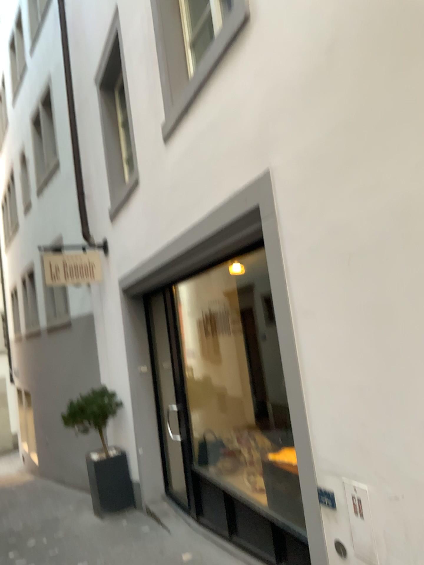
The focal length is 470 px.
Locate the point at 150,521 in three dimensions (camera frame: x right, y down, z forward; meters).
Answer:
(-0.62, 2.51, 4.87)

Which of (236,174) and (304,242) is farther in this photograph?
(236,174)

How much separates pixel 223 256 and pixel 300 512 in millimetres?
1684

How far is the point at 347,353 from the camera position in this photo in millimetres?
1904

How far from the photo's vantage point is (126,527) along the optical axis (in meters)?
4.77

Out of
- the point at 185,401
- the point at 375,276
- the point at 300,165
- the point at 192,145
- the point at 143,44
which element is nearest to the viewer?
the point at 375,276

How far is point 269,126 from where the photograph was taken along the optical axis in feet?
7.48

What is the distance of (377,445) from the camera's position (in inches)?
69.8

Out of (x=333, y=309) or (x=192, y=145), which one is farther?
(x=192, y=145)

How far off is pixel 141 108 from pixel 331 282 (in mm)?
2895

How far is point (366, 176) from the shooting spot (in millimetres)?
1724

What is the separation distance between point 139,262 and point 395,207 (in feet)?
10.5

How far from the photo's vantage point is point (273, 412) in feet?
16.2

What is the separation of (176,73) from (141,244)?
61.2 inches

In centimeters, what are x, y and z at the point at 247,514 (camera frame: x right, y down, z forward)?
(27, 176, 350)

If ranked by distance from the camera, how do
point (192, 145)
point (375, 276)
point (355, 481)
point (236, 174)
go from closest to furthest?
point (375, 276) < point (355, 481) < point (236, 174) < point (192, 145)

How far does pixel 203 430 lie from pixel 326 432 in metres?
2.79

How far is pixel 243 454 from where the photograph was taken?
4.45 metres

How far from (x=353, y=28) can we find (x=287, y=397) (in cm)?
162

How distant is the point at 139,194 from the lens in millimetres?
4496

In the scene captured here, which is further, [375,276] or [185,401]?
[185,401]

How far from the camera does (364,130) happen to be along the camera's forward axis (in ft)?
5.62

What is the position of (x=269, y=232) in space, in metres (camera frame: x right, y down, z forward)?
(0.29, -0.22, 2.38)
